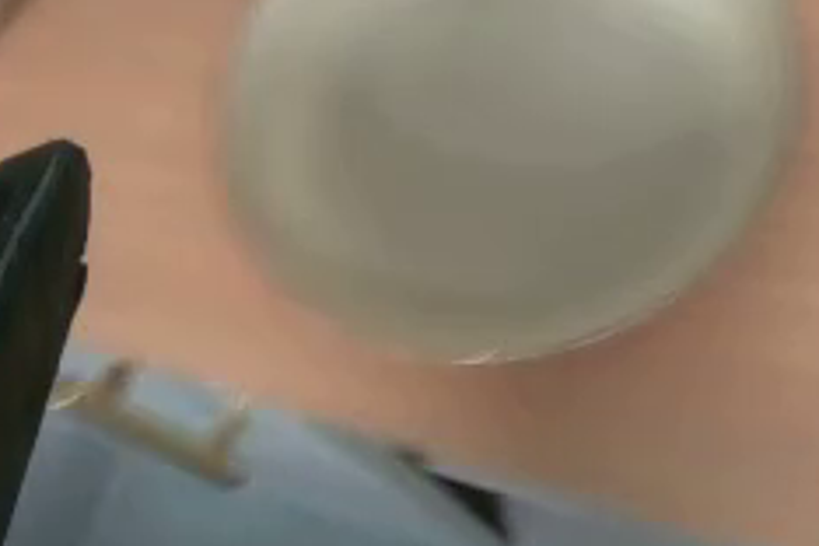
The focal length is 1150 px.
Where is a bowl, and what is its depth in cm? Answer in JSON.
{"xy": [516, 96], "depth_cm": 31.3}
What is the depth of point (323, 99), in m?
0.32
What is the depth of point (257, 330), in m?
0.31
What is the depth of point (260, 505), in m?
1.08
